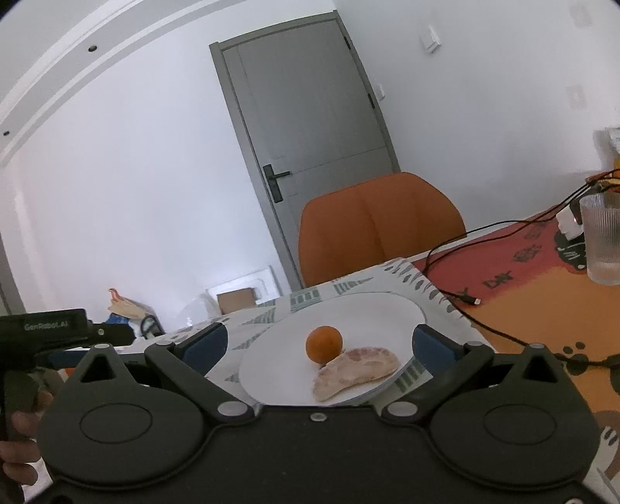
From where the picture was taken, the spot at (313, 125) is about 162.0 centimetres away.
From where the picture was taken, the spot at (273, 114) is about 158.9 centimetres away.
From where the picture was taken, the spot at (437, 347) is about 10.2 centimetres away.
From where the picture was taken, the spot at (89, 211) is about 161.3 centimetres away.
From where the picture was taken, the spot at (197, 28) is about 140.0 centimetres away.
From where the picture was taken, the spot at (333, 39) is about 149.8 centimetres away.
